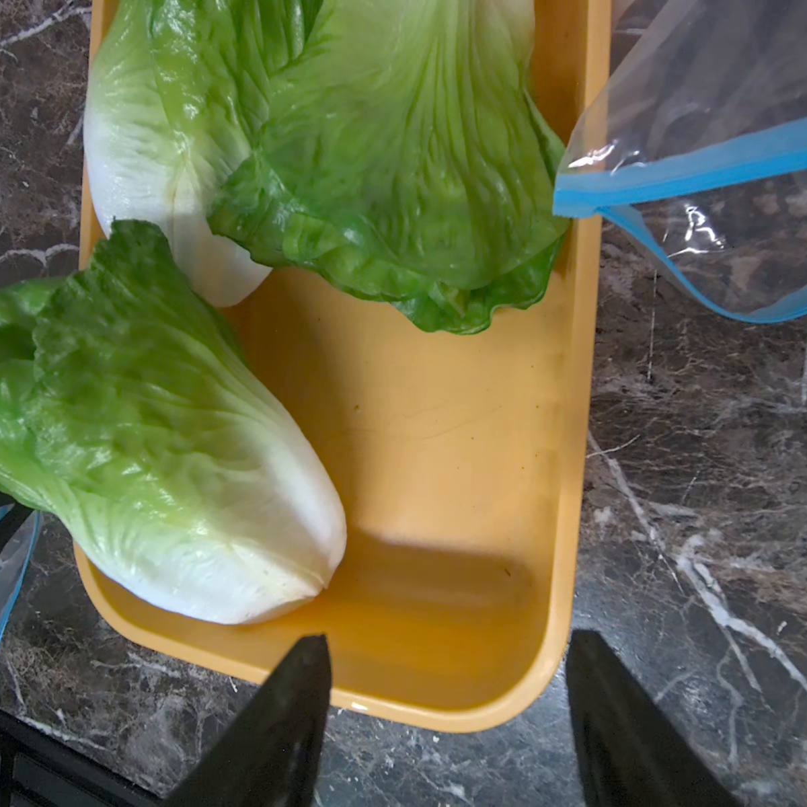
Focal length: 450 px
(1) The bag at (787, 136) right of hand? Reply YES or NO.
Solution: YES
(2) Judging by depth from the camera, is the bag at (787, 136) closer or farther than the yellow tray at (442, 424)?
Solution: closer
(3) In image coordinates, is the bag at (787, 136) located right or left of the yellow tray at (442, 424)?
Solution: right
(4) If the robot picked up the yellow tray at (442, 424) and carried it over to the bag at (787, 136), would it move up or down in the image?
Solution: up
